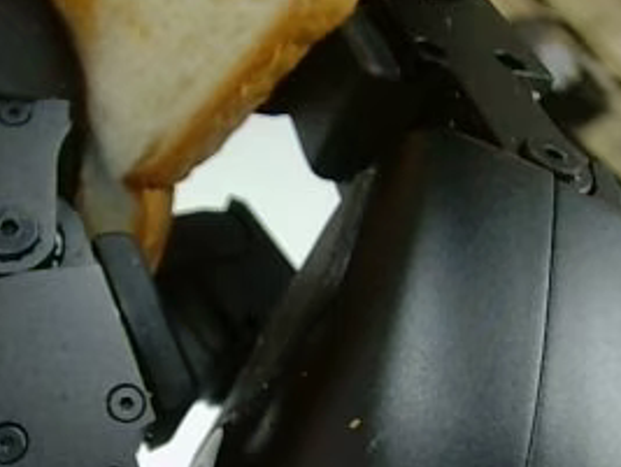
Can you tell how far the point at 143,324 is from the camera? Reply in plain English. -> In this image, the depth of the point at 143,324 is roughly 7.7 cm.
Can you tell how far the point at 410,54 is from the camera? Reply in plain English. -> In this image, the depth of the point at 410,54 is roughly 9.7 cm.
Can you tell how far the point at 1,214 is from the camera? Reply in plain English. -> In this image, the depth of the point at 1,214 is roughly 7.5 cm.
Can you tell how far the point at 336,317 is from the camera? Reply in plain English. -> In this image, the depth of the point at 336,317 is roughly 6.9 cm.
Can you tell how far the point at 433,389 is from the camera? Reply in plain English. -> In this image, the depth of the point at 433,389 is roughly 6.4 cm.
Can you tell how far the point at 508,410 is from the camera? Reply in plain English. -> In this image, the depth of the point at 508,410 is roughly 6.5 cm.
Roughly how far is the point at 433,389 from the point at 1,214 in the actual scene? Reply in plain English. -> In the real scene, the point at 433,389 and the point at 1,214 are separated by 5.0 cm, point to point.
